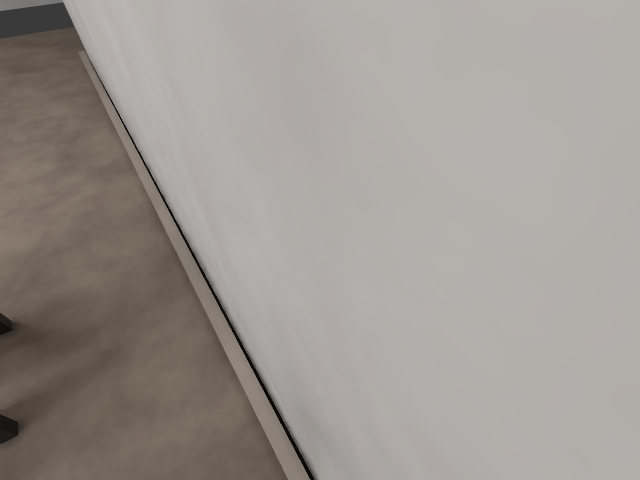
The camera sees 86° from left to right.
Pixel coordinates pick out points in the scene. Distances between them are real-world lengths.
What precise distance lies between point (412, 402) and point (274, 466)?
4.232 ft

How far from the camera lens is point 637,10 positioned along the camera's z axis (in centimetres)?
6.3

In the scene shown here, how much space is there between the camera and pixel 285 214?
0.284 m

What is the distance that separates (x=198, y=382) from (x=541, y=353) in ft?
5.191

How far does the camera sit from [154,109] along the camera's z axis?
2.435 feet

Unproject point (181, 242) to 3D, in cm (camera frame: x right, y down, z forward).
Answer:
(-73.8, 1.3, 183.1)

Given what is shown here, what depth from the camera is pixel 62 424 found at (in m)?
1.357

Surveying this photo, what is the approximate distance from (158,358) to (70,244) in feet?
3.263

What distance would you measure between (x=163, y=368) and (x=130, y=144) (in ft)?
5.609

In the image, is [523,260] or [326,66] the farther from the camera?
[326,66]

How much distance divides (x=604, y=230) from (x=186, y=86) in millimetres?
422

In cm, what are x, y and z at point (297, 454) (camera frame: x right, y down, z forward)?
(-8.4, 80.5, 128.9)

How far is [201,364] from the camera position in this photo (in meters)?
1.519

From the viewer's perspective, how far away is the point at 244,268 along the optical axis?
0.591 metres

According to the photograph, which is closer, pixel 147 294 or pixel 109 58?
pixel 109 58

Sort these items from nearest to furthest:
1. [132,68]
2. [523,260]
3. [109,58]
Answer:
[523,260]
[132,68]
[109,58]

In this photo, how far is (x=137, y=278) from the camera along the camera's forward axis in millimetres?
1832

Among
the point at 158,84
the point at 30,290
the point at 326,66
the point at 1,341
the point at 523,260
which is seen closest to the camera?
the point at 523,260

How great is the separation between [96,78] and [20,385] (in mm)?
2872

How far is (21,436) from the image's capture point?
132.9 centimetres

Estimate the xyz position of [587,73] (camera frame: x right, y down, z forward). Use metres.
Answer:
(0.057, -0.036, 0.074)

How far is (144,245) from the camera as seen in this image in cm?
198.9
